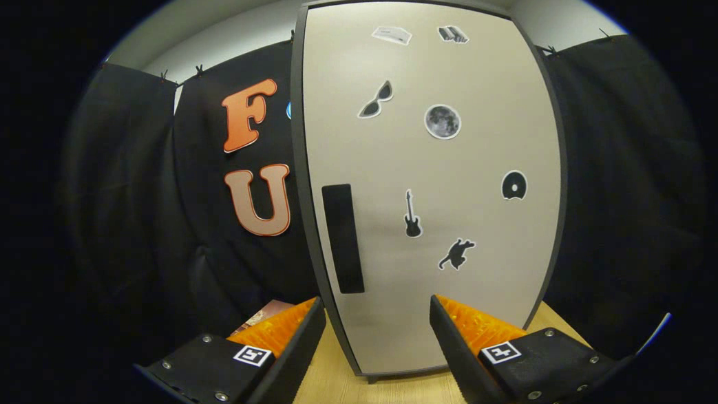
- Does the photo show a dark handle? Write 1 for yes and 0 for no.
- 1
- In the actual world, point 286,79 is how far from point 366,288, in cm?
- About 84.0 cm
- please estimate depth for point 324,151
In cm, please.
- About 24.5 cm
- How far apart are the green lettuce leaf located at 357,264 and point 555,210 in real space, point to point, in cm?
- I don't see the green lettuce leaf anywhere in the frame.
